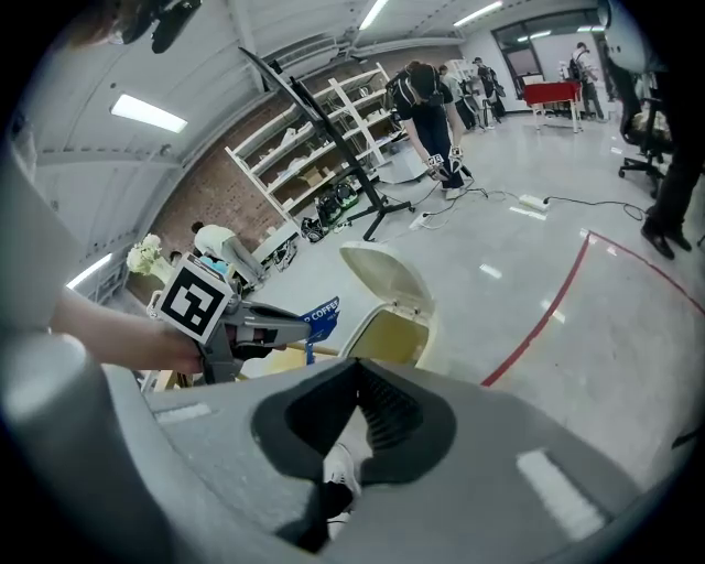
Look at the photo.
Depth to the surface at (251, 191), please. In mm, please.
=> 2682 millimeters.
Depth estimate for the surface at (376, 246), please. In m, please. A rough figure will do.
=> Looks like 0.25 meters.
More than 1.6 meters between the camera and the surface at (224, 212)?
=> yep
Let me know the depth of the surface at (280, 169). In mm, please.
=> The camera is 2607 millimeters from the surface at (280, 169).
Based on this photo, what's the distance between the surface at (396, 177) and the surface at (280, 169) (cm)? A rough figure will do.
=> I'd say 210 centimeters.
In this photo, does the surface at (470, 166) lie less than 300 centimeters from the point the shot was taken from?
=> yep
